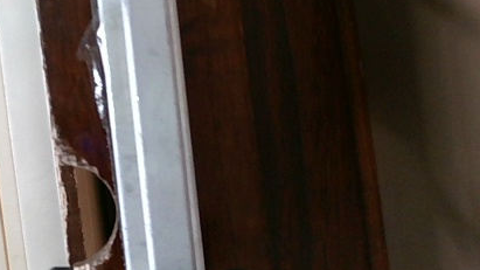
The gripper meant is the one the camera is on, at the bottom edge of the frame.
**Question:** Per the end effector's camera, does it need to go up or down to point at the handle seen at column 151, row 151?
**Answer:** up

